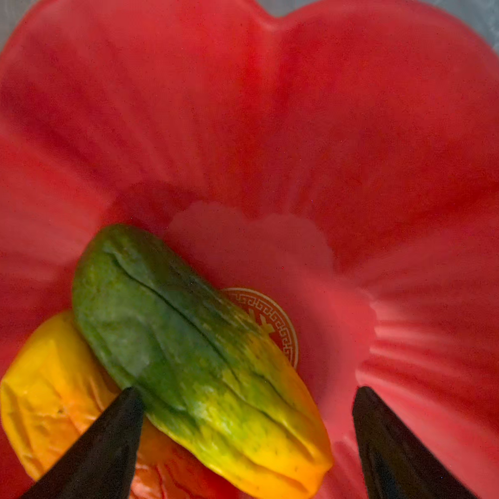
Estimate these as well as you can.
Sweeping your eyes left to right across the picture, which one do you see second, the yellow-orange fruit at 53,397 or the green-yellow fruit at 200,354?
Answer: The green-yellow fruit
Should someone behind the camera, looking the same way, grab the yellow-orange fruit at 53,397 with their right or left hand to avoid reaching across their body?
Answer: Left
